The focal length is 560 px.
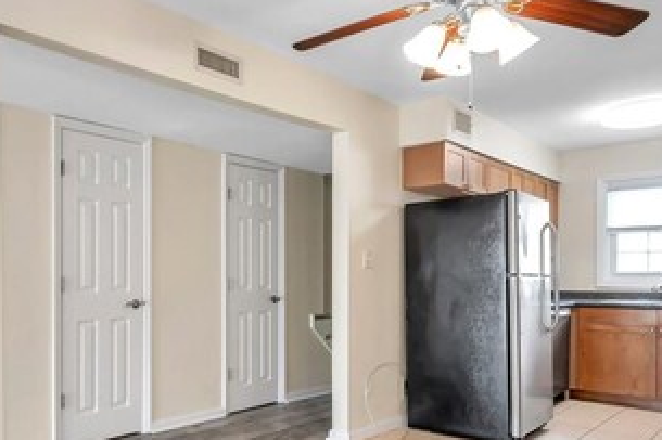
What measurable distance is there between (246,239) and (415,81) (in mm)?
1933

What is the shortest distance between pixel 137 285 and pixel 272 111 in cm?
170

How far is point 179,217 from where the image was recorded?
14.2 feet

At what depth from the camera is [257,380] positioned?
4.88 m

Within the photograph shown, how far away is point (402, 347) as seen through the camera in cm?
437

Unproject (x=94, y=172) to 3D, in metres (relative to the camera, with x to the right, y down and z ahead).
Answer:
(-1.69, -0.34, 3.78)

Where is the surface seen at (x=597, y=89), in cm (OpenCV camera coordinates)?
(171, -83, 433)

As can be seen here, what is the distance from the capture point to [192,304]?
4376 mm

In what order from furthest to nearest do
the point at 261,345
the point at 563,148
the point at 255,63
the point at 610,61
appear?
the point at 563,148, the point at 261,345, the point at 610,61, the point at 255,63

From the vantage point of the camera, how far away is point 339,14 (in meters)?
2.87

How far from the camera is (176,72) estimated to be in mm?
2684

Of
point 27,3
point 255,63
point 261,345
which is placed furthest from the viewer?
point 261,345

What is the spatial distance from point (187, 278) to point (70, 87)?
1.80 meters

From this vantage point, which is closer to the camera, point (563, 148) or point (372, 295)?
point (372, 295)

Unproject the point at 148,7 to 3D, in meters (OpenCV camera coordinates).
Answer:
(-0.86, -0.97, 2.58)

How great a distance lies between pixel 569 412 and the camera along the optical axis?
4901 mm

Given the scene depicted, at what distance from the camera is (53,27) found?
7.19 ft

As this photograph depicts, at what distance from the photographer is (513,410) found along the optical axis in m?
3.82

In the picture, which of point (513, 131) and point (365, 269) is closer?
point (365, 269)

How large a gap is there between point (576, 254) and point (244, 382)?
3.66m

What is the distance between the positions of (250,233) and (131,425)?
197cm

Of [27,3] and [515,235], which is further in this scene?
[515,235]

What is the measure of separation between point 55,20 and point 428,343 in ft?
10.5
